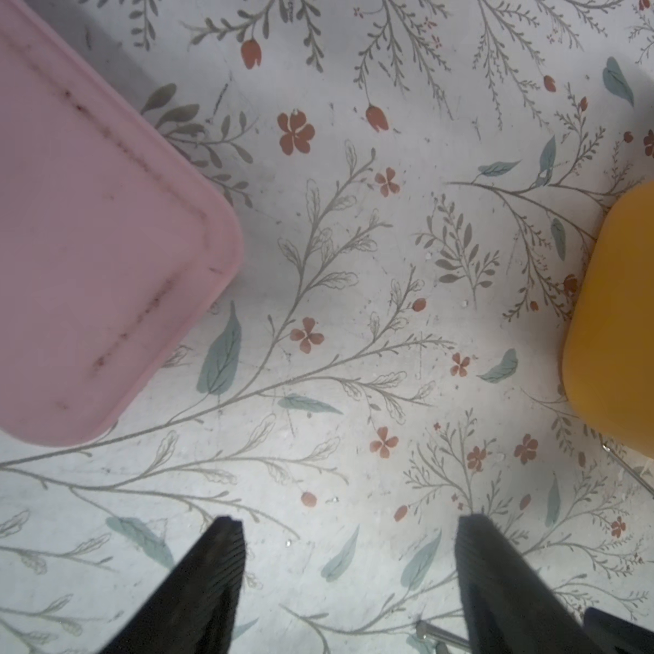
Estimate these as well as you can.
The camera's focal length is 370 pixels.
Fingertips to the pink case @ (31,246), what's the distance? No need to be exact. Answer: About 11 cm from the pink case @ (31,246).
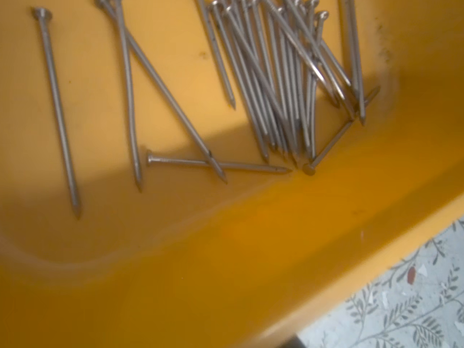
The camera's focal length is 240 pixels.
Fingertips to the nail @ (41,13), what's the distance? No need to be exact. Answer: About 13 cm from the nail @ (41,13).
